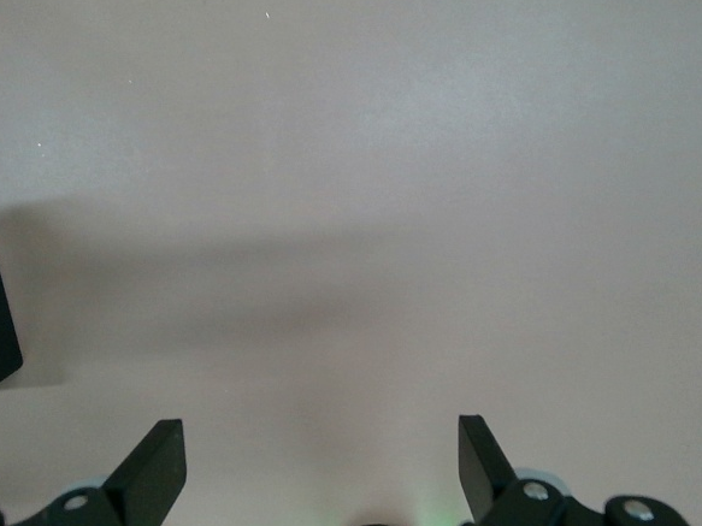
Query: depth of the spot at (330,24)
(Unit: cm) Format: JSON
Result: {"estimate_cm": 56.5}
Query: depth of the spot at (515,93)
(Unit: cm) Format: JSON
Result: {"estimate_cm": 56.5}
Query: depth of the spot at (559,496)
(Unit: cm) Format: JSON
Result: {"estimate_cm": 10.3}
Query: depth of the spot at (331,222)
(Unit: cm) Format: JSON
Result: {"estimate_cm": 61.9}
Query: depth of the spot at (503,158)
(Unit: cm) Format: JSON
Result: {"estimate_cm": 58.4}
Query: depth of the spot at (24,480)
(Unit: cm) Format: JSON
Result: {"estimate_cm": 75.2}
